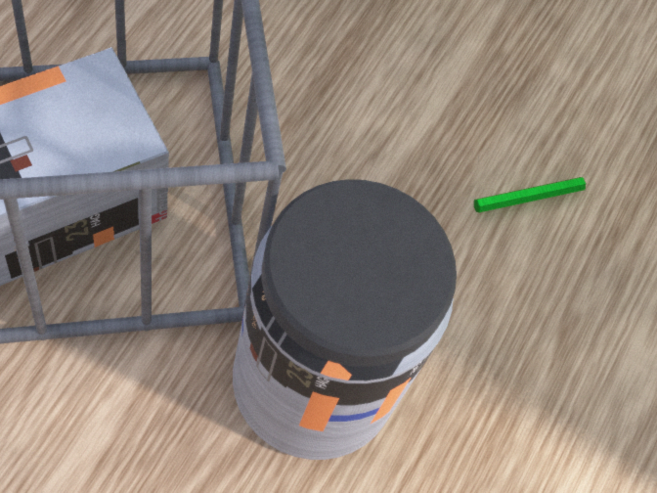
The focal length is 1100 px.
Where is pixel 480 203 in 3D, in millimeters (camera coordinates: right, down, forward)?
(82, -23, 599)

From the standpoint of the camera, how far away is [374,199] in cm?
43.5

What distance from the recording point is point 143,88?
609 mm

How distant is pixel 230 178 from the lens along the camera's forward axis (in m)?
0.42

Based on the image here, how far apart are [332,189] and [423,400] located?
162mm

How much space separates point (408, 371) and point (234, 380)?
4.88 inches

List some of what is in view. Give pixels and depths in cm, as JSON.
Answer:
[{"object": "box", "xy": [12, 143], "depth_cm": 50.5}, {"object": "jar", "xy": [340, 316], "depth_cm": 41.1}]

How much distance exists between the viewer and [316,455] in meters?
0.52

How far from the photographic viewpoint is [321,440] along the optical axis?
1.628ft

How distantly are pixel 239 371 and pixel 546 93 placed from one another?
264 millimetres

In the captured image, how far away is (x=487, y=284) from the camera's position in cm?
58.6

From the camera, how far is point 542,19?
670mm

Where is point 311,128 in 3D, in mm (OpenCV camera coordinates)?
(-10, -65, 613)

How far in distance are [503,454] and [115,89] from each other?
259 mm

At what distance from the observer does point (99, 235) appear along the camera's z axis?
0.55m
